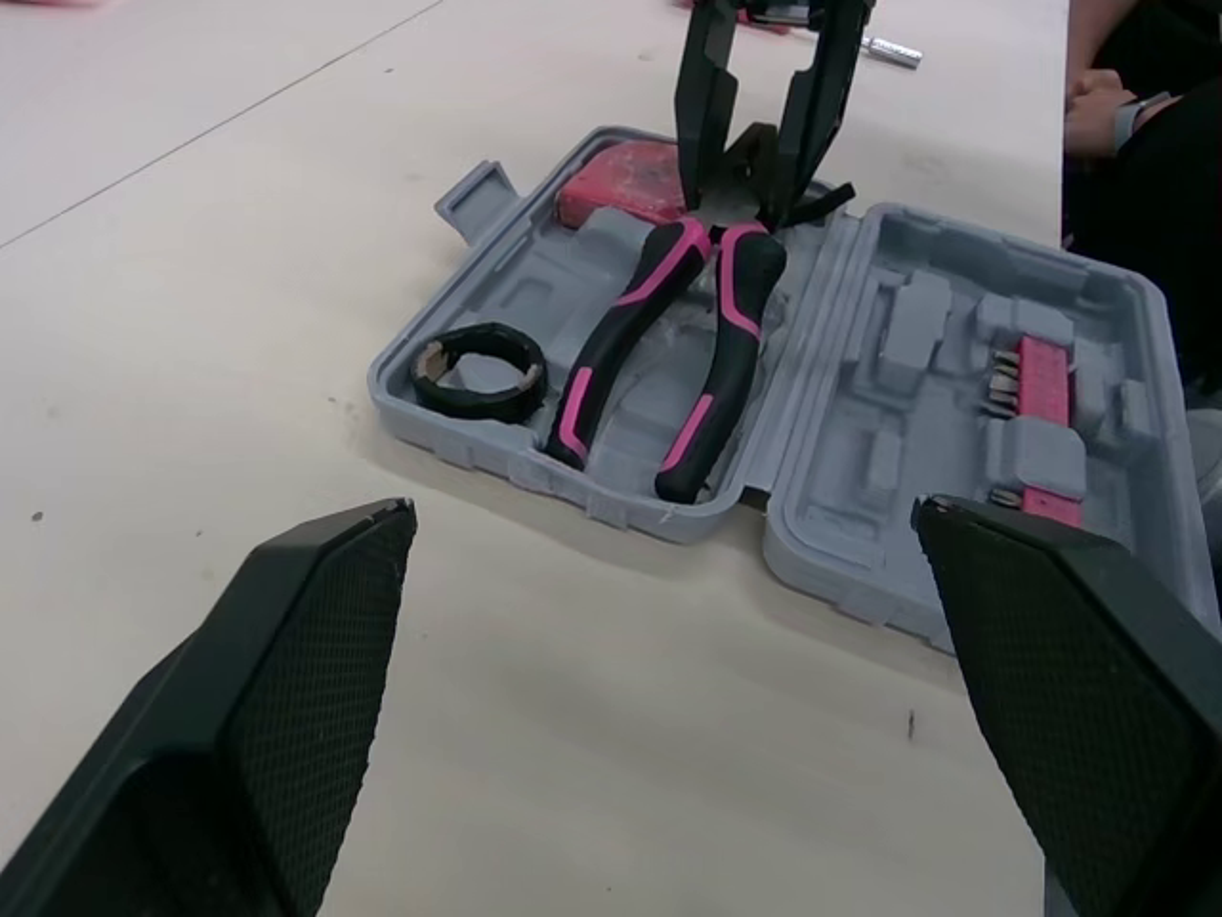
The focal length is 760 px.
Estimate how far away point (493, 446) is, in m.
0.217
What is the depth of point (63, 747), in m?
0.171
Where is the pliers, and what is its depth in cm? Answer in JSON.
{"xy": [676, 253], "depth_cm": 25.1}
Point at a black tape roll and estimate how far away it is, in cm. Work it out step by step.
Position in the image: (499, 342)
Endpoints: (411, 373), (545, 373)
Size in pixels = 545 - 411 = 134 px
Actual size ≈ 4.2 cm
Depth = focal length × actual size / size in pixels = 760 × 4.2 / 134 = 23.8 cm
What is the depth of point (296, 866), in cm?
6.7
